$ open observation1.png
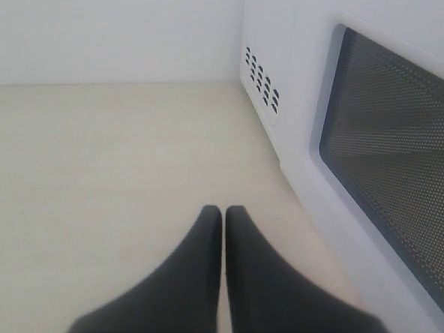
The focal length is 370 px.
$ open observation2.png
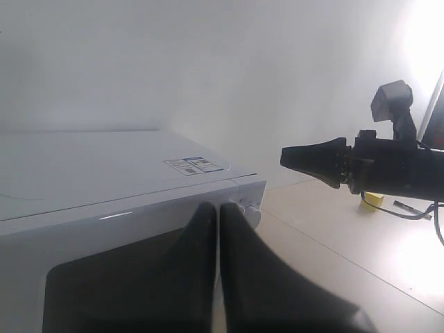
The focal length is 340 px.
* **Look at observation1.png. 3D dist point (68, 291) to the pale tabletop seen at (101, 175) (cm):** 15.7
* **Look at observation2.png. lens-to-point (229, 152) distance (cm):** 101.6
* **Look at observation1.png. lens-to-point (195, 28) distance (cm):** 60.2
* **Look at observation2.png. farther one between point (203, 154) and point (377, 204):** point (377, 204)
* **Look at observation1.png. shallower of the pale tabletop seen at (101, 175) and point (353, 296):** point (353, 296)
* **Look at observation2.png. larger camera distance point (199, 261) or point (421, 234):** point (421, 234)
